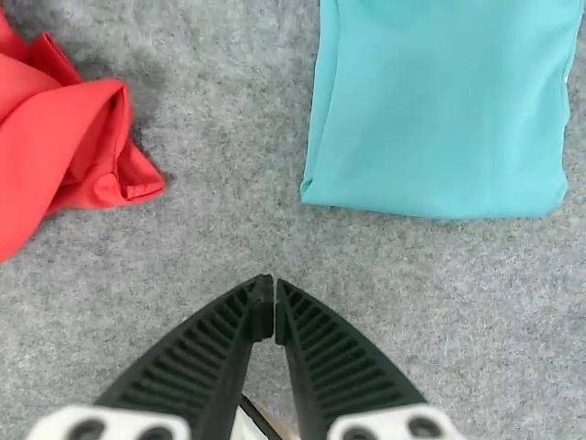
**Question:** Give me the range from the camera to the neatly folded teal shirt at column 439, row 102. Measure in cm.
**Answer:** approx. 22.3cm

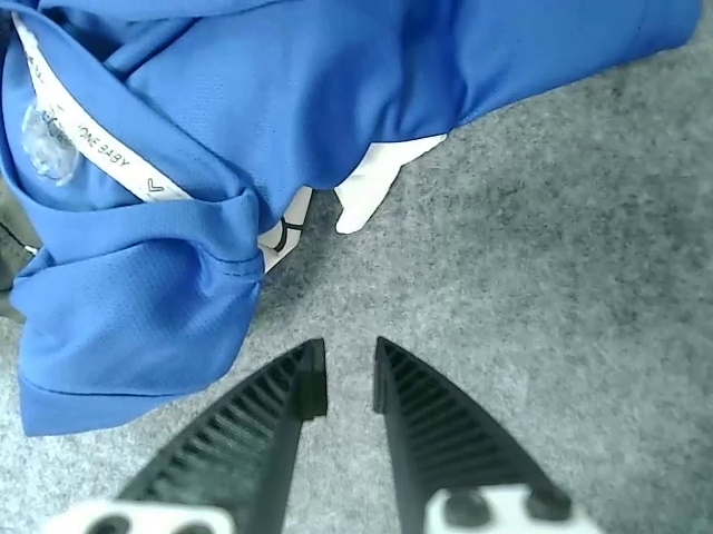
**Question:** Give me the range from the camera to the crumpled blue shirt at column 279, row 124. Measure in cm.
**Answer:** approx. 15.6cm

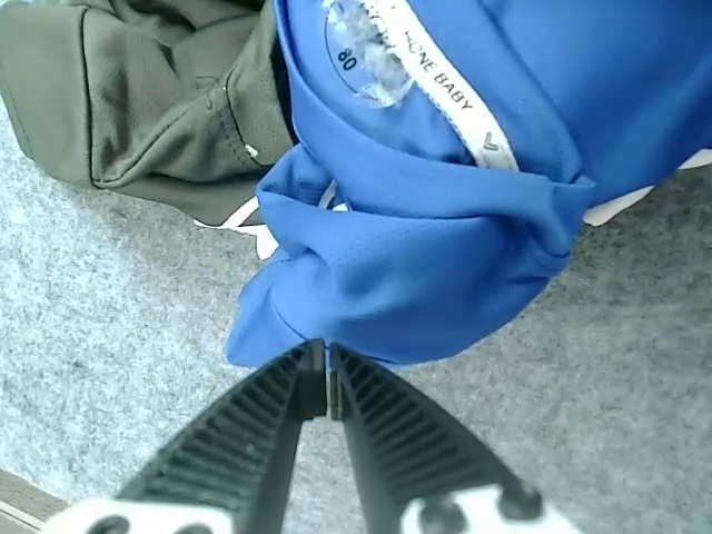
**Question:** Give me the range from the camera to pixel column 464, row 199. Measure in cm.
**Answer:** approx. 12.3cm

